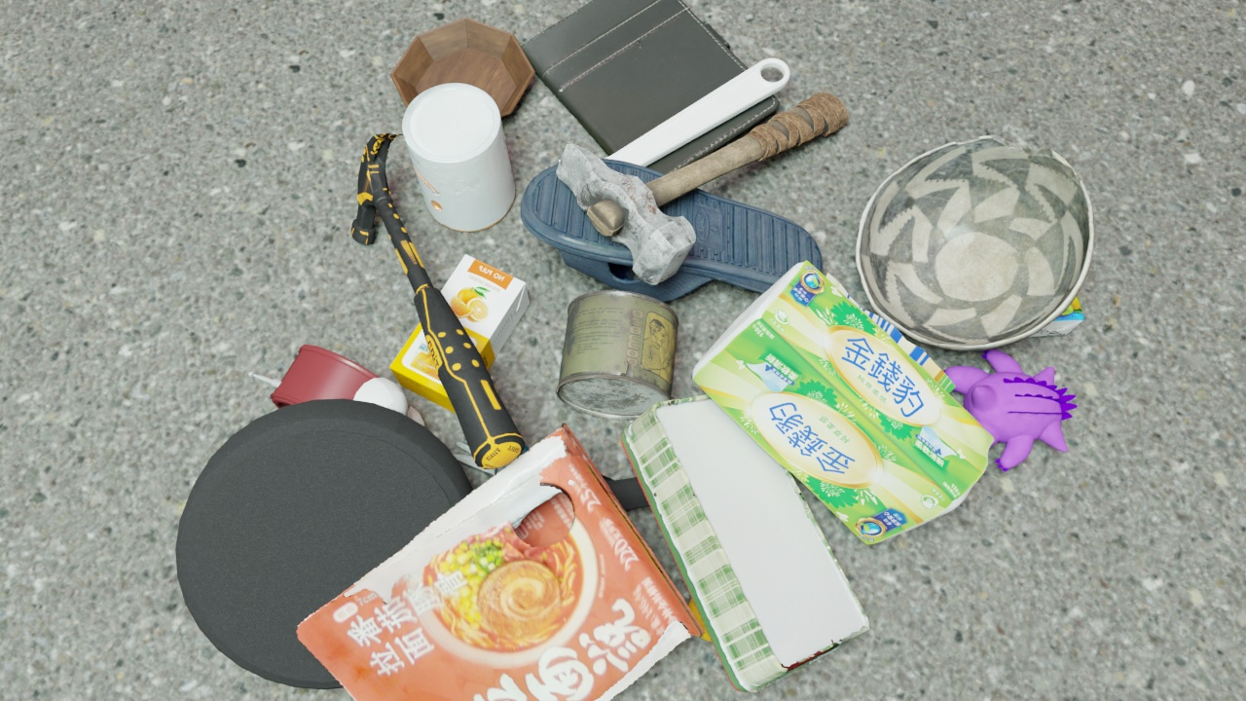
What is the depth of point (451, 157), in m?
0.72
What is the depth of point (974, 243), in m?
0.69
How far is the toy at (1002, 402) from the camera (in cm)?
70.5
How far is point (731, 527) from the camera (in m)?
0.62
